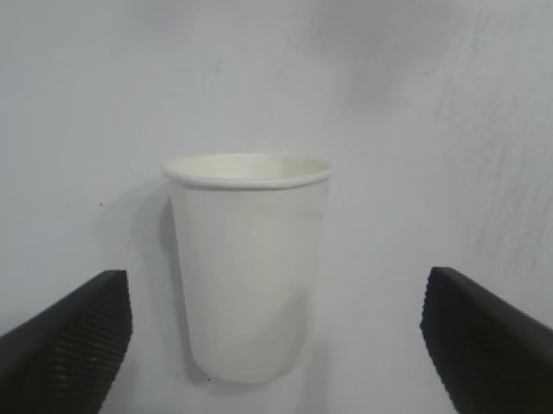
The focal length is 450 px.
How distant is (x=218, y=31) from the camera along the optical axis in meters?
0.23

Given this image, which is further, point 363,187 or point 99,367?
point 363,187

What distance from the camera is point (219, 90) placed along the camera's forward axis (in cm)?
23.4

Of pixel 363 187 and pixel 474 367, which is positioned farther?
pixel 363 187

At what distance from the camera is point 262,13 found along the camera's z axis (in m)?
0.23

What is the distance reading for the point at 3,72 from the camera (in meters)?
0.23

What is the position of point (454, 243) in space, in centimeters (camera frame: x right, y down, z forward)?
(9.2, 2.6, 23.8)

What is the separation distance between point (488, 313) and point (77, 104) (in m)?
0.21

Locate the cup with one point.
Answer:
[246,268]

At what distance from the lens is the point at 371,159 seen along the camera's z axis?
0.789 feet

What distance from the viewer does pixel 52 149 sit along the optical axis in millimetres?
228

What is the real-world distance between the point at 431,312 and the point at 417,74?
15.3cm

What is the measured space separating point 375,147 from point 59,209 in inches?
6.64

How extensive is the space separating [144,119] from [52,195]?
6.2 cm

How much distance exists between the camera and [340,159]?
0.24 metres

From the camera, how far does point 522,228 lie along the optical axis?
235 mm

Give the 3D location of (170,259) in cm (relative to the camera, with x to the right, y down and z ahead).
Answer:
(-5.7, 3.3, 23.0)
